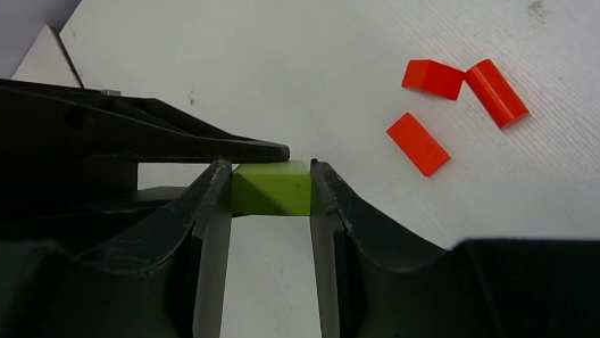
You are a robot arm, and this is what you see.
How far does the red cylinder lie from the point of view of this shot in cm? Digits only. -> 32.7
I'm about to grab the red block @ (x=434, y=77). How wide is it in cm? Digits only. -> 2.5
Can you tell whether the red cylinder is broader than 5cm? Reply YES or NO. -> NO.
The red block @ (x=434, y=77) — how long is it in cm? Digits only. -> 4.5
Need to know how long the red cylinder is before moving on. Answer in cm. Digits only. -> 5.1
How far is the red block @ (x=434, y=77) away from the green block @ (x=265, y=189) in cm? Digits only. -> 26.2
